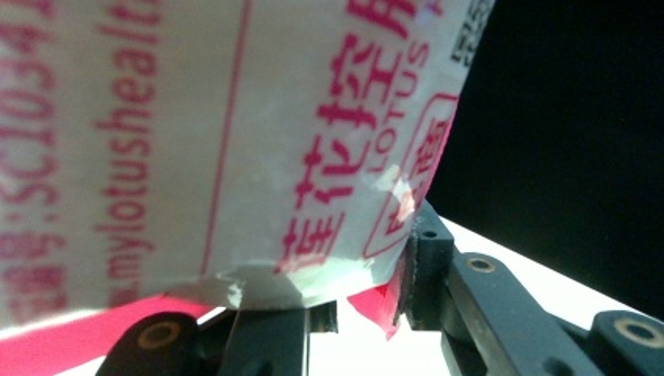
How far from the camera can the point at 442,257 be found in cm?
7.9

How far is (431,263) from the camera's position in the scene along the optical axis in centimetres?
7.9

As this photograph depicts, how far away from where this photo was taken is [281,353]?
5.3 centimetres

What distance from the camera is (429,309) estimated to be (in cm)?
8.3

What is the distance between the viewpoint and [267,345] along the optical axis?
0.06 metres

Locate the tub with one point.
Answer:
(234, 141)
